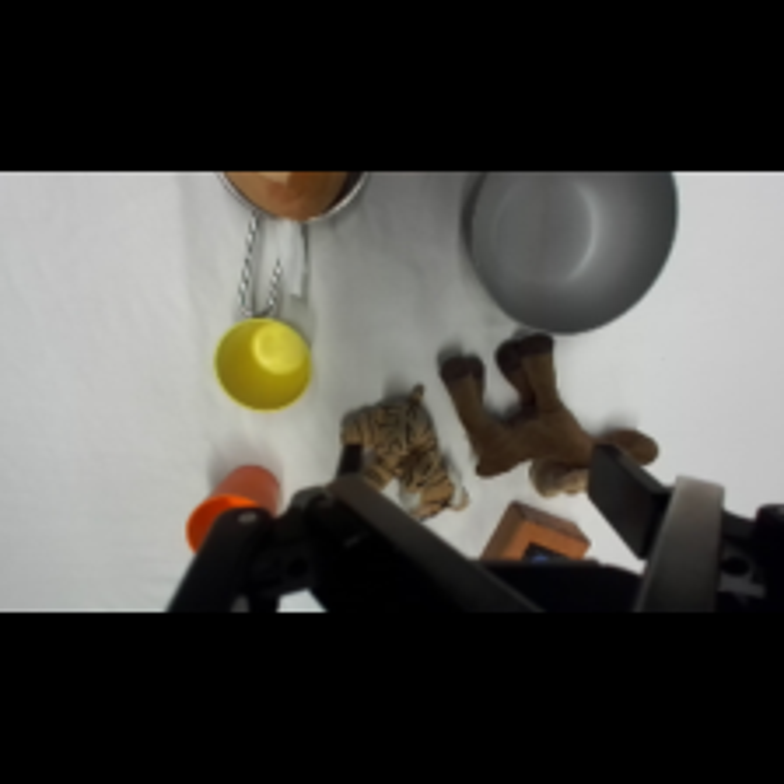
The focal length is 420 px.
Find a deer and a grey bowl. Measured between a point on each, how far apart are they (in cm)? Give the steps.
Deer: pixel (533, 421), depth ≈ 43.2 cm
Grey bowl: pixel (568, 246), depth ≈ 41.7 cm
Offset in the image plane ≈ 17.6 cm
Depth offset = 43.2 − 41.7 = 1.5 cm
Distance = √(offset in the image plane² + depth offset²) = √(17.6² + 1.5²) = 17.7 cm
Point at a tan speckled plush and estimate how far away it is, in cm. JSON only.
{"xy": [407, 453], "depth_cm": 41.5}
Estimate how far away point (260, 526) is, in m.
0.100
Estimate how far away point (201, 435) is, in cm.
45.2
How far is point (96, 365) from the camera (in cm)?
42.4
